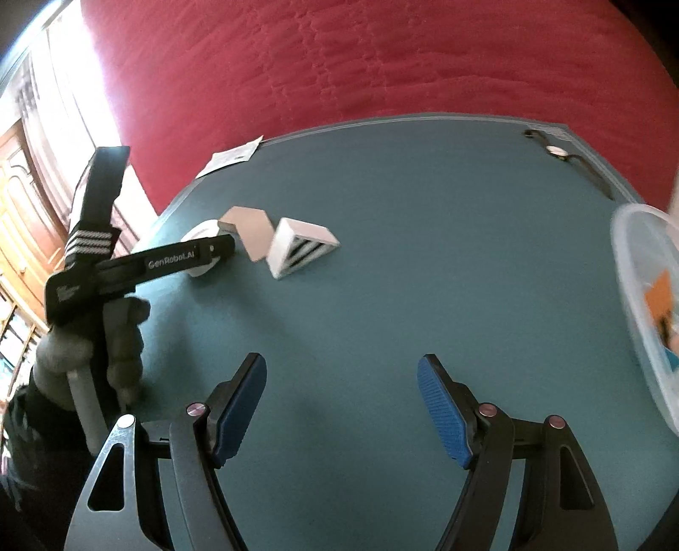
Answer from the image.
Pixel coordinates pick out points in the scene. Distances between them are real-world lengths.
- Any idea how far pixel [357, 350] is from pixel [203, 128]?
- 65.4 centimeters.
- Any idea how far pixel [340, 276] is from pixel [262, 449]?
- 12.4 centimeters.
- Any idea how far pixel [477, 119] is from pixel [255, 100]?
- 44.3 centimeters.
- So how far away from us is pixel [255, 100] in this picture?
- 43.2 centimeters.
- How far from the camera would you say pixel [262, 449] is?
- 12.0 centimeters.
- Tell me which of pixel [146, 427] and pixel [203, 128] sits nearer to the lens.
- Pixel [146, 427].
